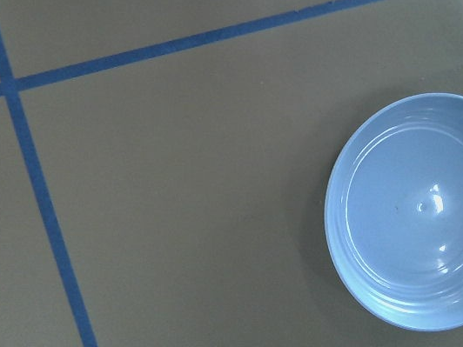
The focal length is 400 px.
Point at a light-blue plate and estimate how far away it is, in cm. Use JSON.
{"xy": [428, 198], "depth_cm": 34.0}
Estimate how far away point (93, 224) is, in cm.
29.7
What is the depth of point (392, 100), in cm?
34.0
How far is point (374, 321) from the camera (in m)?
0.34
